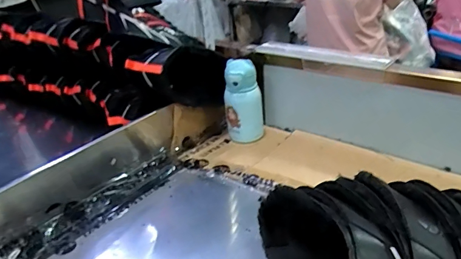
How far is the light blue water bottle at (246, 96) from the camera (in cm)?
82.0
